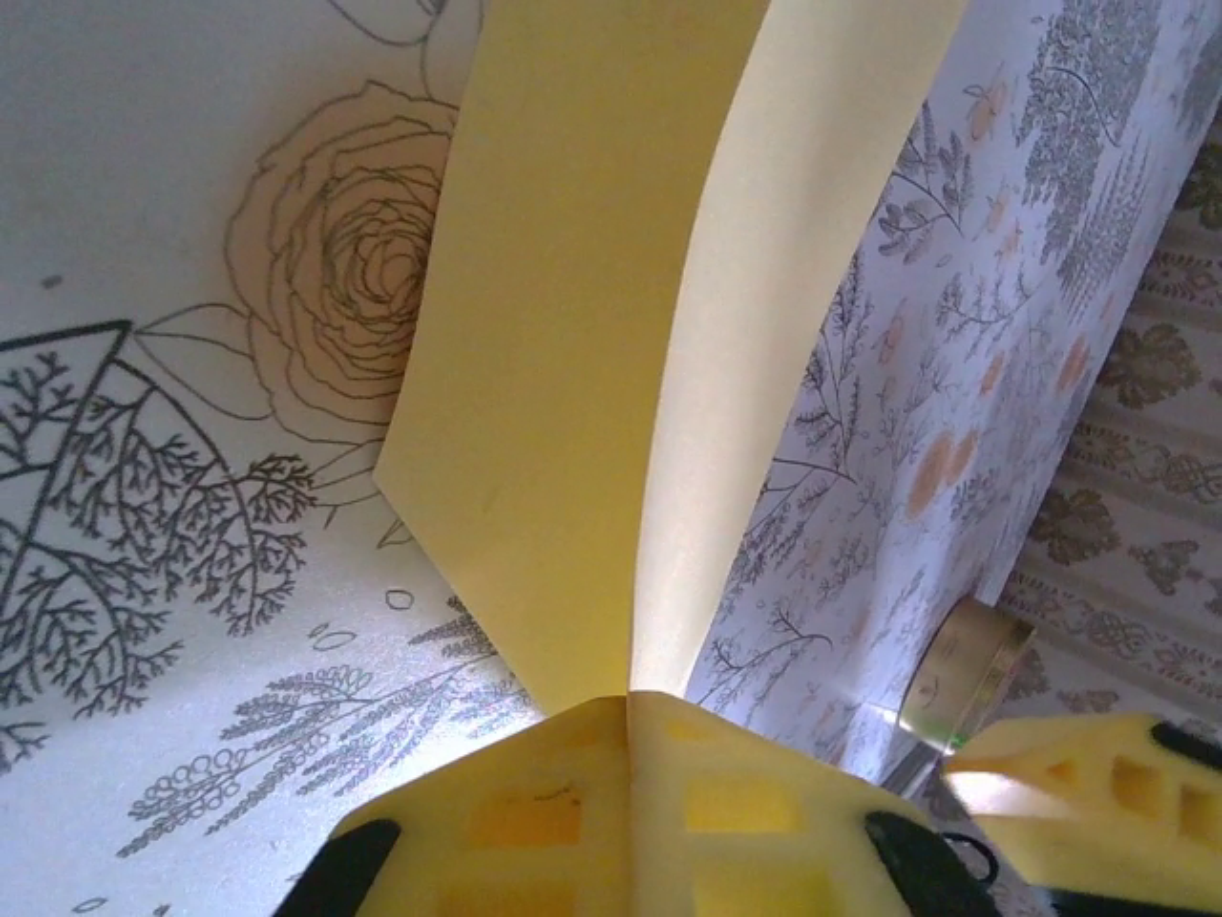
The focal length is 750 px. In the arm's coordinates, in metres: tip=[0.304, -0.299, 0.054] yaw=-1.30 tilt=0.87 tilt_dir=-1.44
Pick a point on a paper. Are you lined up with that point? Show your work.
Paper: at (569, 434)
Where the gripper would land if lowered vertically: (448, 603)
Error right in the image ~ 0.008 m
Error up in the image ~ 0.034 m
Image right, in the arm's axes = (cos(yaw), sin(yaw)) = (cos(-1.30), sin(-1.30)) = (0.267, -0.964)
Image up, in the arm's axes = (-sin(yaw), cos(yaw)) = (0.964, 0.267)
Move = error right * image right + error up * image up = 0.008 * (0.267, -0.964) + 0.034 * (0.964, 0.267) = (0.035, 0.001) m
New position = tip + move = (0.304, -0.299) + (0.035, 0.001) = (0.339, -0.298) m
Length of the move = sqrt(0.035**2 + 0.001**2) = 0.035 m
Lined up (within 0.02 m)? 0.035 >= 0.02, so no
